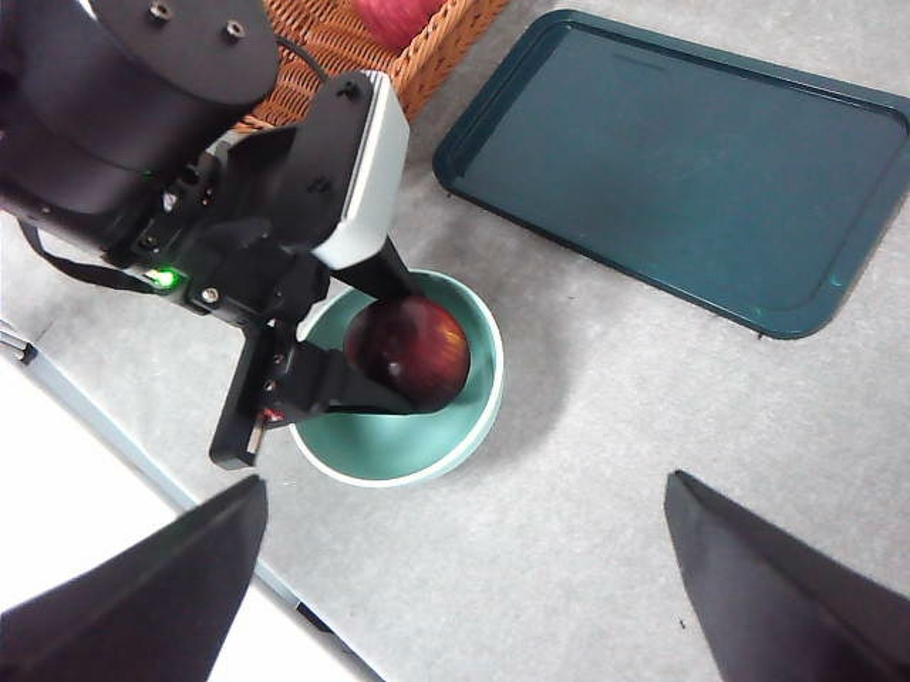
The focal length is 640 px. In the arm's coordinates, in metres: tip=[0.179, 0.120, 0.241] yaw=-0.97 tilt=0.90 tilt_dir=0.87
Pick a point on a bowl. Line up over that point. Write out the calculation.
Bowl: pixel (486, 392)
Spot straight below the gripper: (610, 607)
Gap right in the picture ≈ -0.049 m
Gap up in the picture ≈ 0.100 m
Picture right, in the arm's axes = (cos(yaw), sin(yaw)) = (cos(-0.97), sin(-0.97)) = (0.565, -0.825)
Picture up, in the arm's axes = (-sin(yaw), cos(yaw)) = (0.825, 0.565)
Move = gap right × picture right + gap up × picture up = -0.049 × (0.565, -0.825) + 0.100 × (0.825, 0.565) = (0.055, 0.097) m
Target = tip + move = (0.179, 0.120) + (0.055, 0.097) = (0.234, 0.217) m
Length of the move = √(0.055² + 0.097²) = 0.112 m
Lined up before moving (within 0.02 m)? 0.112 ≥ 0.02, so no
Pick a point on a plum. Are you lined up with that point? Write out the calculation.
Plum: pixel (410, 348)
Spot straight below the gripper: (610, 607)
Gap right in the picture ≈ -0.069 m
Gap up in the picture ≈ 0.102 m
Picture right, in the arm's axes = (cos(yaw), sin(yaw)) = (cos(-0.97), sin(-0.97)) = (0.565, -0.825)
Picture up, in the arm's axes = (-sin(yaw), cos(yaw)) = (0.825, 0.565)
Move = gap right × picture right + gap up × picture up = -0.069 × (0.565, -0.825) + 0.102 × (0.825, 0.565) = (0.045, 0.115) m
Target = tip + move = (0.179, 0.120) + (0.045, 0.115) = (0.224, 0.235) m
Length of the move = √(0.045² + 0.115²) = 0.123 m
Lined up (within 0.02 m)? 0.123 ≥ 0.02, so no
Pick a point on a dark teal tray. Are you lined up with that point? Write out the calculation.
Dark teal tray: pixel (681, 157)
Spot straight below the gripper: (610, 607)
Gap right in the picture ≈ 0.069 m
Gap up in the picture ≈ 0.252 m
Picture right, in the arm's axes = (cos(yaw), sin(yaw)) = (cos(-0.97), sin(-0.97)) = (0.565, -0.825)
Picture up, in the arm's axes = (-sin(yaw), cos(yaw)) = (0.825, 0.565)
Move = gap right × picture right + gap up × picture up = 0.069 × (0.565, -0.825) + 0.252 × (0.825, 0.565) = (0.247, 0.085) m
Target = tip + move = (0.179, 0.120) + (0.247, 0.085) = (0.426, 0.205) m
Length of the move = √(0.247² + 0.085²) = 0.261 m
Lined up (within 0.02 m)? 0.261 ≥ 0.02, so no
